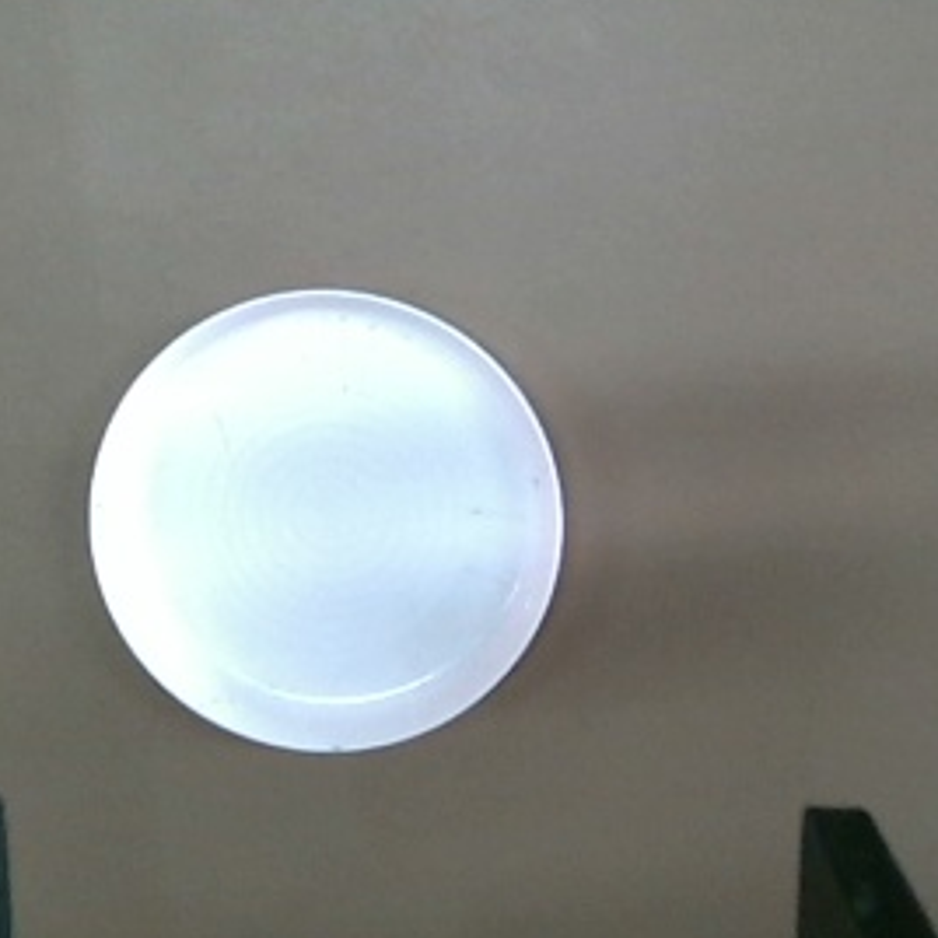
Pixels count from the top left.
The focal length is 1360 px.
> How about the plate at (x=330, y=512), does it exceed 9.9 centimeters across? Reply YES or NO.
YES.
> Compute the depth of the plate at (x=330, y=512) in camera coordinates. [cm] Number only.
54.6
